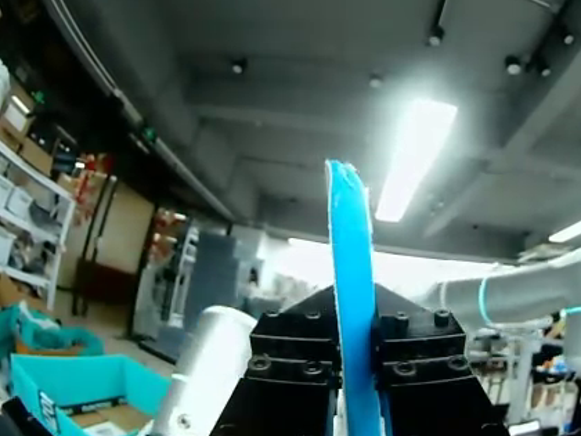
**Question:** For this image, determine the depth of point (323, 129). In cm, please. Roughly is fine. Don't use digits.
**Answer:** two hundred ninety-one centimetres

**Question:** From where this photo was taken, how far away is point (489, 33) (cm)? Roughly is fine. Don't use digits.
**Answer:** one hundred forty-seven centimetres

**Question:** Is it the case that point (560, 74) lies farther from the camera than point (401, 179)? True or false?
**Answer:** false

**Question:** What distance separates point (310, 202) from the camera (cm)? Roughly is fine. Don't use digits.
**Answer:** four hundred ninety-four centimetres

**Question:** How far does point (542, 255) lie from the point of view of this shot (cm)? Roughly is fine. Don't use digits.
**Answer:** three hundred seventy-one centimetres

